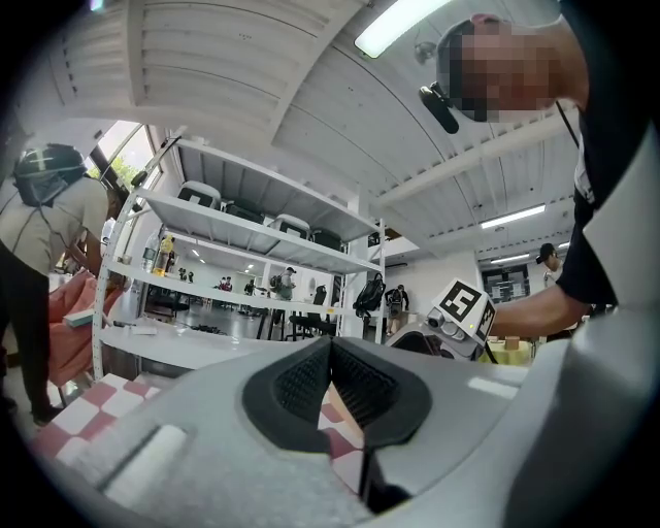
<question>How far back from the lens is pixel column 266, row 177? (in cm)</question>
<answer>111 centimetres, roughly.</answer>
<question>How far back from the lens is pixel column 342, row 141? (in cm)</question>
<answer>186 centimetres, roughly.</answer>
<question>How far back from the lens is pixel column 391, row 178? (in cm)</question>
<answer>240 centimetres, roughly.</answer>
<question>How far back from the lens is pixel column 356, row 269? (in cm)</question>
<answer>171 centimetres, roughly.</answer>
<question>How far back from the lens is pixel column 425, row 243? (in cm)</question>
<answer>398 centimetres, roughly.</answer>
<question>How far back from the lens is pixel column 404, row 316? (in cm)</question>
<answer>503 centimetres, roughly.</answer>
